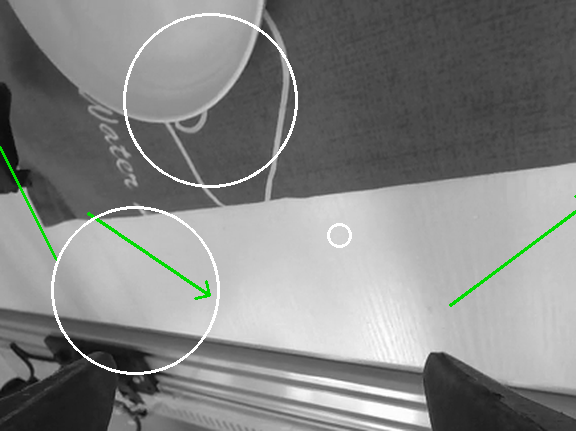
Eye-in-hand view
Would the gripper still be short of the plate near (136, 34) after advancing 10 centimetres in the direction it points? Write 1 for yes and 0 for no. 1
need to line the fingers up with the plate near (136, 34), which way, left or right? Left
